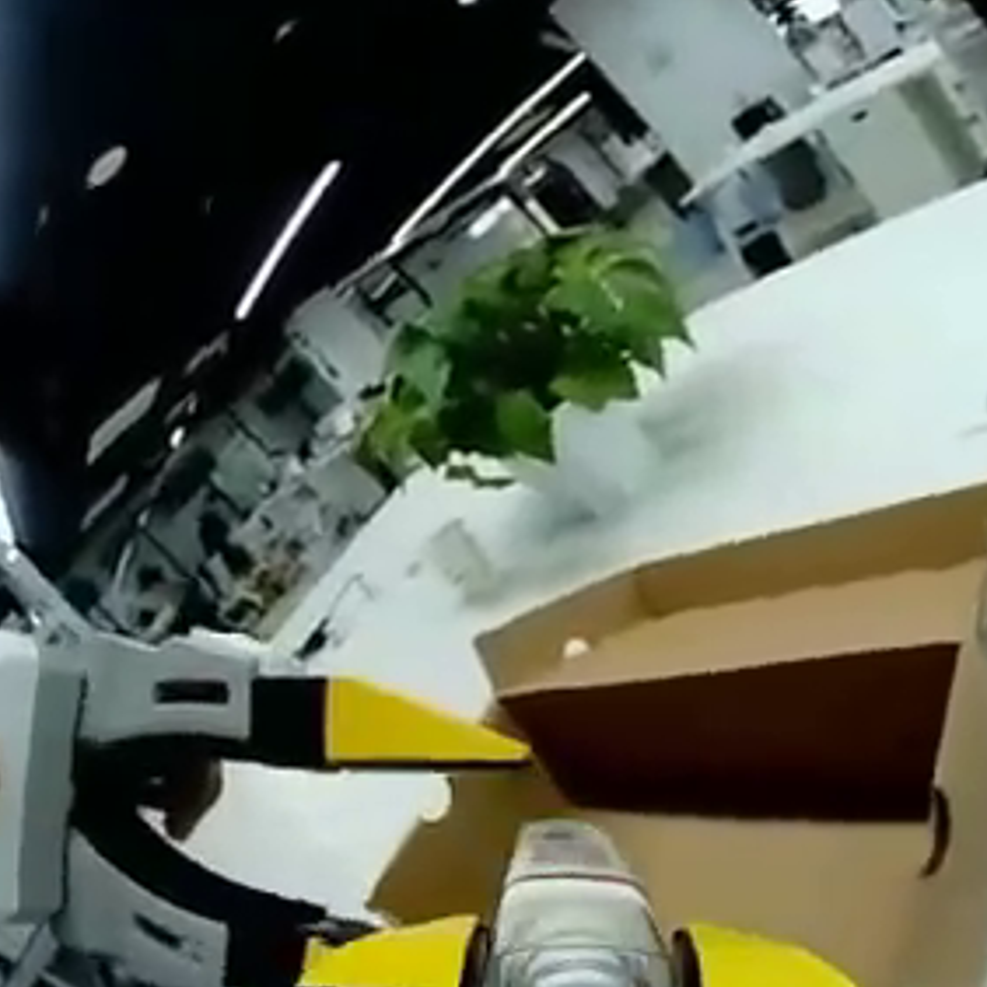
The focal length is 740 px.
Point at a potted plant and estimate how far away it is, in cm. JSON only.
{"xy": [526, 365], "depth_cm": 68.7}
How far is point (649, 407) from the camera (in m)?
0.99
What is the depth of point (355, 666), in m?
1.01
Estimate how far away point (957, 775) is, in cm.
20.6
